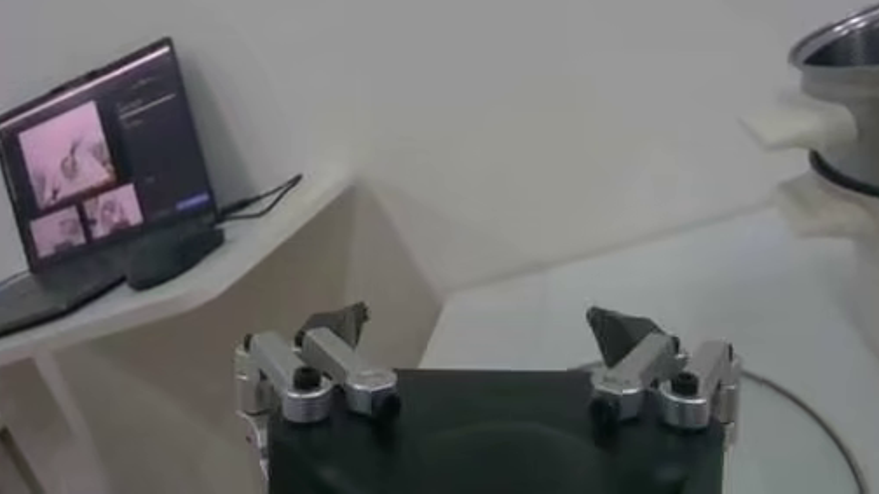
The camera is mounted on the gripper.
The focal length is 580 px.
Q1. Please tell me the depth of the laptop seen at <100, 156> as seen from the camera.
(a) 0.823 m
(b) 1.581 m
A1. (a) 0.823 m

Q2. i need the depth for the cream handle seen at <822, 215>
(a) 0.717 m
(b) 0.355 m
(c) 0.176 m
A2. (b) 0.355 m

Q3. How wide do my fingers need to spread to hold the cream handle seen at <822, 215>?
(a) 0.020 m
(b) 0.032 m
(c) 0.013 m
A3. (b) 0.032 m

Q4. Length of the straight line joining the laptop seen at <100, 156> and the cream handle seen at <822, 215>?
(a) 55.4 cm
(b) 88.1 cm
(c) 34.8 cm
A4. (b) 88.1 cm

